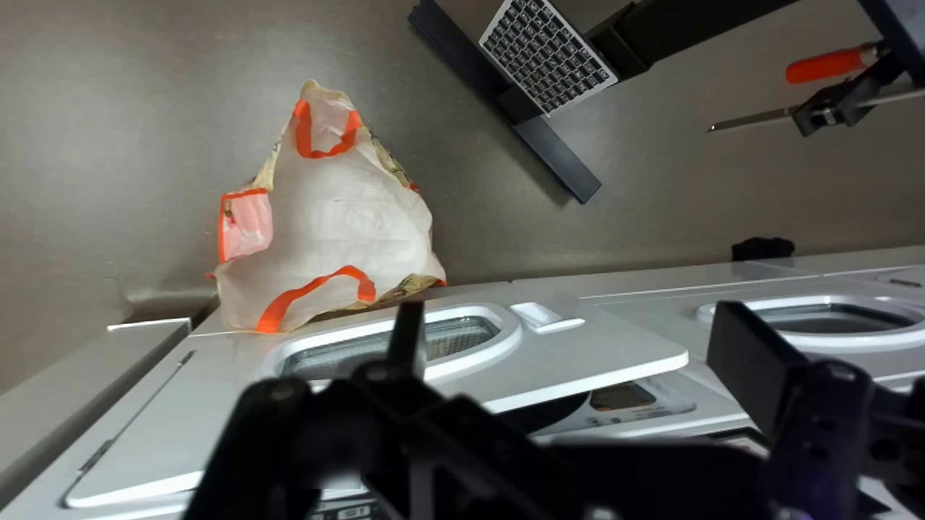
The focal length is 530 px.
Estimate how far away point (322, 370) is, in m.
0.743
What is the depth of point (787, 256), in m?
1.580
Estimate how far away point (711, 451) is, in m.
0.095
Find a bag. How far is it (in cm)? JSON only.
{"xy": [326, 250], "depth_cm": 125.7}
